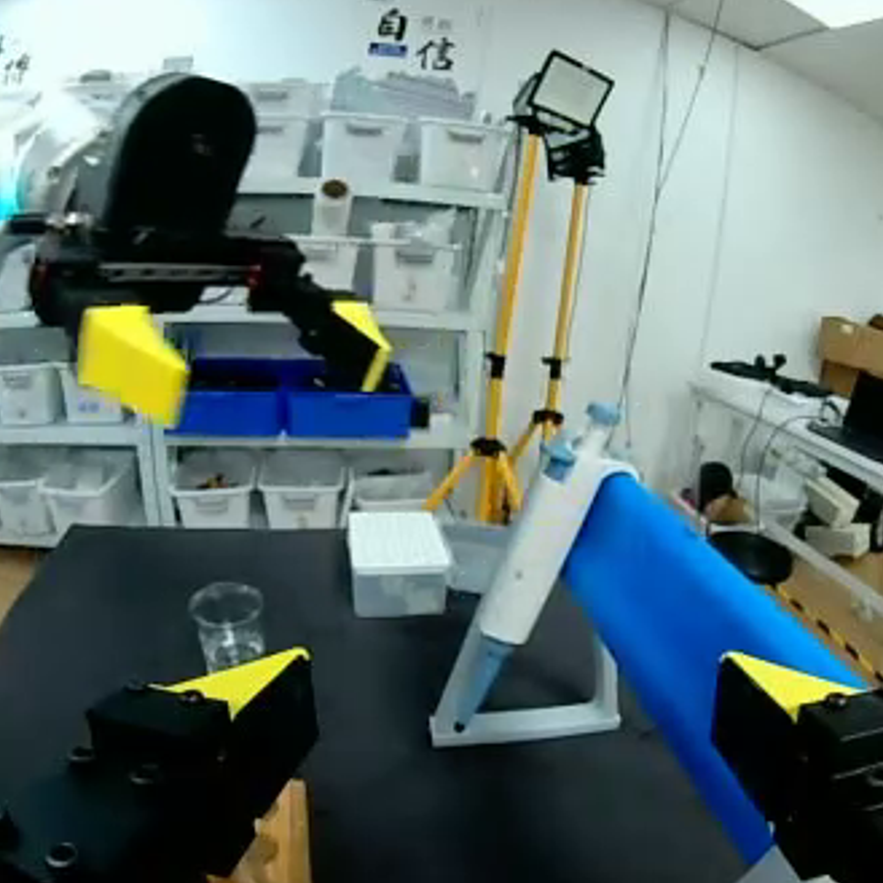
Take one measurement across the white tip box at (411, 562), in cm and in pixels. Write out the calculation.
Actual size ~ 10.8 cm
Edge pixels: (350, 562), (452, 562)
Size in the image = 452 - 350 = 102 px
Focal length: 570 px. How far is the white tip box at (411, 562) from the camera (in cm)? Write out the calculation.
Depth = focal length * actual size / size in the image = 570 * 10.8 / 102 = 60.4 cm
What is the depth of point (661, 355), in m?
2.726
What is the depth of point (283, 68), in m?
1.749
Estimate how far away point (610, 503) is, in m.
0.292
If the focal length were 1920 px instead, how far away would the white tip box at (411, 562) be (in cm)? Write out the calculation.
Depth = focal length * actual size / size in the image = 1920 * 10.8 / 102 = 203.3 cm
